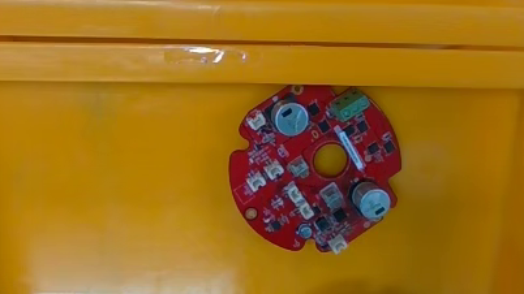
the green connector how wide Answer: 1.8 centimeters.
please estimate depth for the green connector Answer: 25.4 centimeters.
